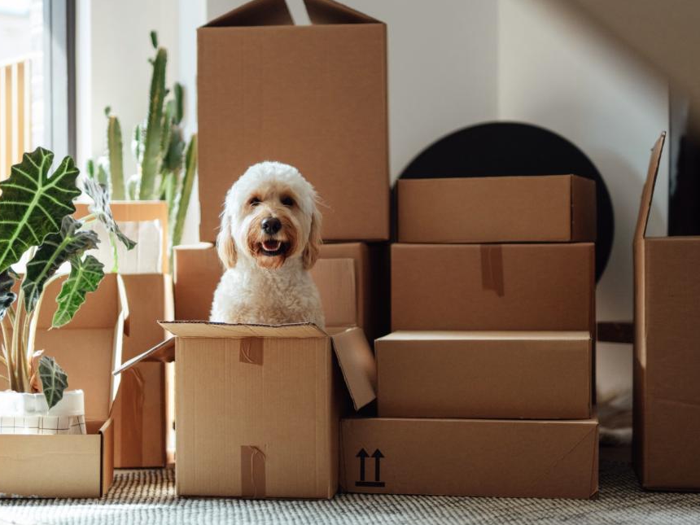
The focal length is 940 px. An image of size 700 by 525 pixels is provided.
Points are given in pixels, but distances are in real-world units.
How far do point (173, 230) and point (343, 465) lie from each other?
1339mm

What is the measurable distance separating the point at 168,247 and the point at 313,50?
794mm

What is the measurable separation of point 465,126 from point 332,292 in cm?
114

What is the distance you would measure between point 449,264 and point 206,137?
27.2 inches

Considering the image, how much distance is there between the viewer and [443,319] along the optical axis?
2.36m

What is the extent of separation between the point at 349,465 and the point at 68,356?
79 cm

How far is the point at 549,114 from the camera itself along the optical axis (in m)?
3.16

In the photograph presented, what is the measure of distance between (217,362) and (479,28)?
1843mm

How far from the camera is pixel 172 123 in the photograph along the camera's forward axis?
10.5ft

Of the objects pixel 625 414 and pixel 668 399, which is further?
pixel 625 414

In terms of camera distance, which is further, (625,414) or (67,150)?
(67,150)

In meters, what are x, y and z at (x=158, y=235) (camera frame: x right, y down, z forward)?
(-0.50, -0.07, 2.43)

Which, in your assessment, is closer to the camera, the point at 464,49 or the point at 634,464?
the point at 634,464

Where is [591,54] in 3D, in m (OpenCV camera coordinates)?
(0.06, -0.05, 0.23)

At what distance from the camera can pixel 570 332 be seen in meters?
2.23

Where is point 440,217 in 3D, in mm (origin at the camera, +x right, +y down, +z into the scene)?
(230, -113, 2395)

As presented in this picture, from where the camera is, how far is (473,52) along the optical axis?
3289 mm

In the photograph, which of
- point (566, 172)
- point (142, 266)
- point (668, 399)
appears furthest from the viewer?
point (566, 172)

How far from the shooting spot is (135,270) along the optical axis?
239 centimetres

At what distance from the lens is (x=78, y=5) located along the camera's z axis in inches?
128

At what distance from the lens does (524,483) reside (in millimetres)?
1944

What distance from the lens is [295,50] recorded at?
233 cm

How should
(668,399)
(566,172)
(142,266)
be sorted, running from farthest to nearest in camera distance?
(566,172) > (142,266) > (668,399)
